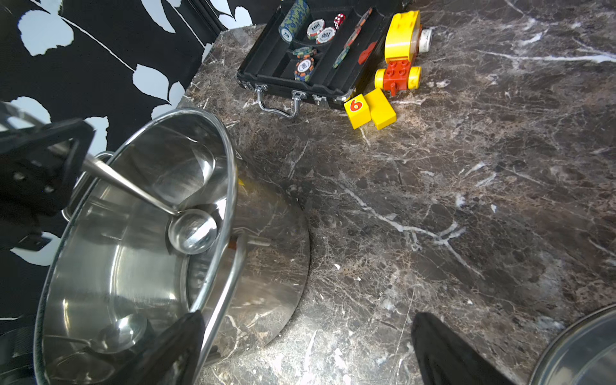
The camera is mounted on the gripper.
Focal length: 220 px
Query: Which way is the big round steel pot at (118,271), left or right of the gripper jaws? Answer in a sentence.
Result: The lateral correction needed for the big round steel pot at (118,271) is to the left.
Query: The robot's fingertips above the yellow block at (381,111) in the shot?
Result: No.
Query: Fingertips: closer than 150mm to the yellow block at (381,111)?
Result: No.
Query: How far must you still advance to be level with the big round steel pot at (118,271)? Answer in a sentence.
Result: The along-axis distance from the fingertips to the big round steel pot at (118,271) works out to 149mm.
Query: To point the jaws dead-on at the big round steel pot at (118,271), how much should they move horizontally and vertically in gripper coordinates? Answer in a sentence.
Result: In the tool frame, pointing the fingers straight at the big round steel pot at (118,271) calls for a shift of 247mm left and 120mm down.
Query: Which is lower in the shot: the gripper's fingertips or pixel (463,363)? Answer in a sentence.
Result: In the shot, pixel (463,363) appears lower than the gripper's fingertips.
